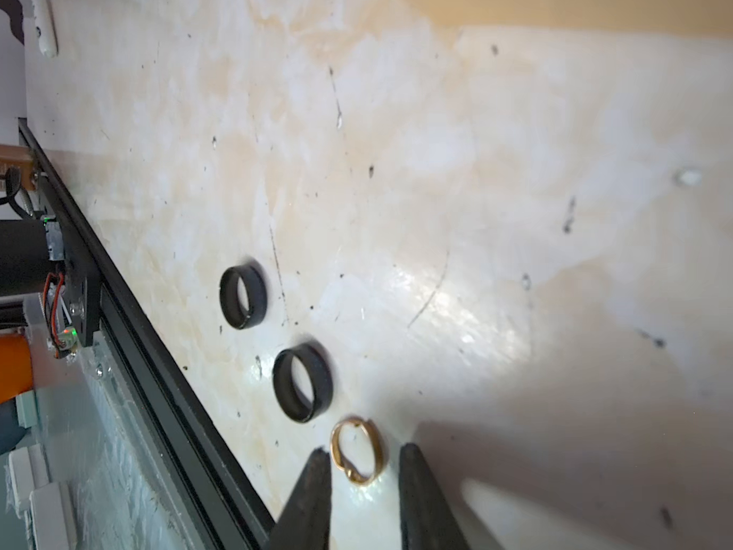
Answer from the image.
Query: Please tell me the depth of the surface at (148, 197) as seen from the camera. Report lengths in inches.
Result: approx. 8.2in
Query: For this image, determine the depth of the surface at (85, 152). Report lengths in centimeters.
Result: approx. 28.6cm
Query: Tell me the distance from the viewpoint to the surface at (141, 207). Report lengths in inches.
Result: approx. 8.5in
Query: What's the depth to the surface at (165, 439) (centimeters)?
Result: approx. 22.3cm
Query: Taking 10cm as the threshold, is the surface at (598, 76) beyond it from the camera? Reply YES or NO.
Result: NO
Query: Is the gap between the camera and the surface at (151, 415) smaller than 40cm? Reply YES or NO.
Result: YES
